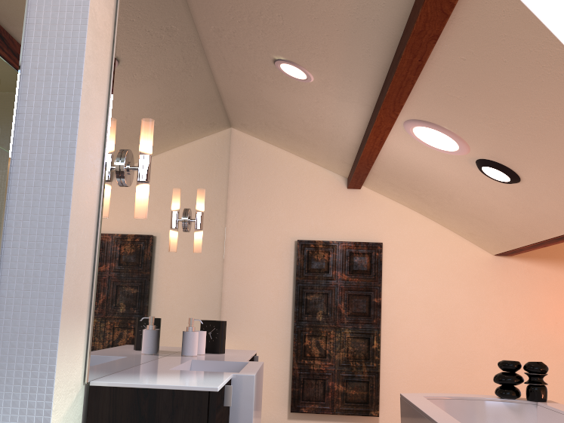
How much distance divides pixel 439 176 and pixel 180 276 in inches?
67.7

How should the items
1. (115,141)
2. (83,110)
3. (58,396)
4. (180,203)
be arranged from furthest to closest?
(180,203), (115,141), (83,110), (58,396)

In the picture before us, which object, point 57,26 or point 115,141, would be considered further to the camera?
point 115,141

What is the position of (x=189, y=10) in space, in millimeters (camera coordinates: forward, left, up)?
(3291, 452, 986)

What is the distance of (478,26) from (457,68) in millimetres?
356

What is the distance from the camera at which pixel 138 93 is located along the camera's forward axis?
2314 millimetres

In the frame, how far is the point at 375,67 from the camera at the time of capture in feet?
9.74

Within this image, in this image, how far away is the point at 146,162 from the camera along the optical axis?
2.15 meters

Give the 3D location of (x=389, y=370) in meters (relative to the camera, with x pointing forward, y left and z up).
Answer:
(4.99, -0.80, -1.19)

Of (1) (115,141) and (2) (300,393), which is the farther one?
(2) (300,393)

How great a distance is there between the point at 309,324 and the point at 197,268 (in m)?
1.47

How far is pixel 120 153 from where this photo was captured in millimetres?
2101

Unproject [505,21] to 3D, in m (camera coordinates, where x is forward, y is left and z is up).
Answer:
(2.16, -0.71, 0.60)

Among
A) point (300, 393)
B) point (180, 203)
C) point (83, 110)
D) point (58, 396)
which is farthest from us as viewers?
point (300, 393)

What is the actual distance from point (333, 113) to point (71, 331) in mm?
2439

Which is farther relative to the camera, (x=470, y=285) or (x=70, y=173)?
(x=470, y=285)

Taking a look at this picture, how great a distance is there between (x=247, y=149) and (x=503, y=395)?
269 centimetres

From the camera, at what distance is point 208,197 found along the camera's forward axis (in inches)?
164

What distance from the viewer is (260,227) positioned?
5180mm

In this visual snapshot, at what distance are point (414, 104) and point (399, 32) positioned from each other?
25.4 inches

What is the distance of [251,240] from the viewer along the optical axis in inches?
203

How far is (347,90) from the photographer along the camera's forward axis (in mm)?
3387

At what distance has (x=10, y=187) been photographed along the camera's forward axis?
1710 millimetres
